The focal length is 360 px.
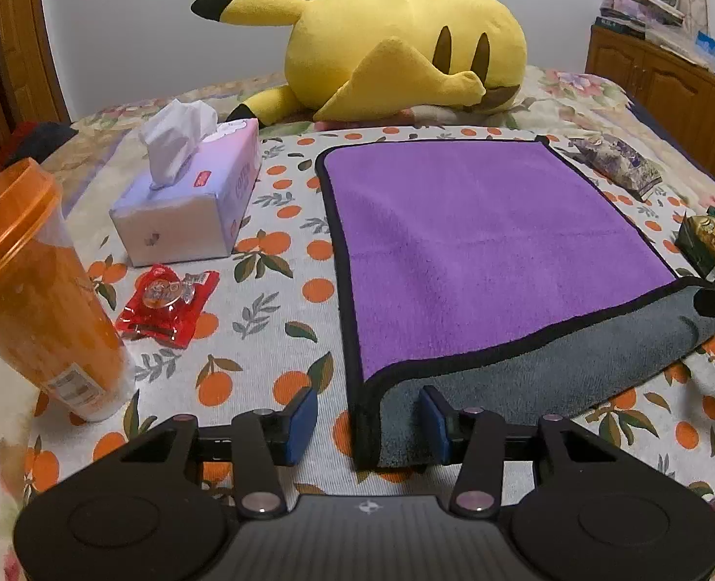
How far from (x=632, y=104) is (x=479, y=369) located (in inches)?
40.79

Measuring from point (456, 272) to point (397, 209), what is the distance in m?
0.082

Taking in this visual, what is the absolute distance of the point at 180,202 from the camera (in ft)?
0.729

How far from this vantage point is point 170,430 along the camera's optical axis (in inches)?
3.29

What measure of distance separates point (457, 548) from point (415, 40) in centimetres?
55.7

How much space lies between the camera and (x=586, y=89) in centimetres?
71.7

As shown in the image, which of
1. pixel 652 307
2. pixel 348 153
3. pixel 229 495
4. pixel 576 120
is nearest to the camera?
pixel 229 495

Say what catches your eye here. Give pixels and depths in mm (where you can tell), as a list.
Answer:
- yellow plush (396,51): 363 mm
- orange-print sheet (279,285): 236 mm
- grey band (537,378)
- towel (484,246): 254 mm

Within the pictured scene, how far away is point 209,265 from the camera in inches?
9.97

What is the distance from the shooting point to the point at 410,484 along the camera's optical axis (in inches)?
5.71

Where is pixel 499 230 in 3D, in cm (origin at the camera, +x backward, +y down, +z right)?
(-26.9, -4.9, 11.2)

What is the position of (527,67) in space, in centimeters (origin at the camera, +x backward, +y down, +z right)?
(-76.2, -60.9, 44.9)

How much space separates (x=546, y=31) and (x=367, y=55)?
5.235ft

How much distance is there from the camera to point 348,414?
0.546ft

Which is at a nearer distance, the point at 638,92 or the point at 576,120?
the point at 576,120

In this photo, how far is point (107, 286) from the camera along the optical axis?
9.37 inches

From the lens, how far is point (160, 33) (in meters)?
1.074

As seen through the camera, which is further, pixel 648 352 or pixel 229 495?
pixel 648 352
